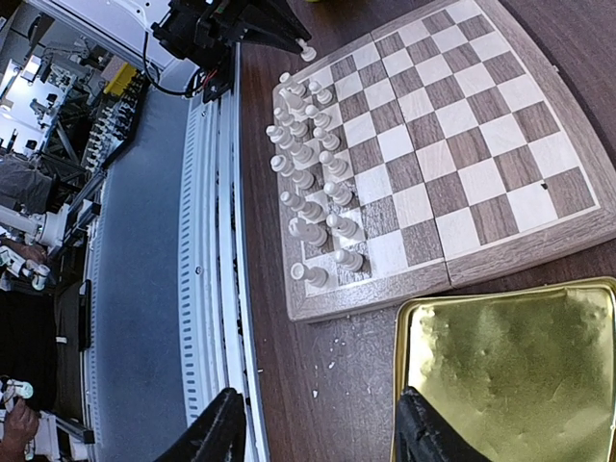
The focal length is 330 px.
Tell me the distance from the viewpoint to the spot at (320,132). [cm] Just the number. 29.2
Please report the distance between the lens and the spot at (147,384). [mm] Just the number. 408
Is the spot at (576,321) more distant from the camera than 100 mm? yes
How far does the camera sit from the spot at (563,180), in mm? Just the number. 179
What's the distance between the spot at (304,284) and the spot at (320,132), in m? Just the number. 0.138
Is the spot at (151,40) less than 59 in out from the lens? yes
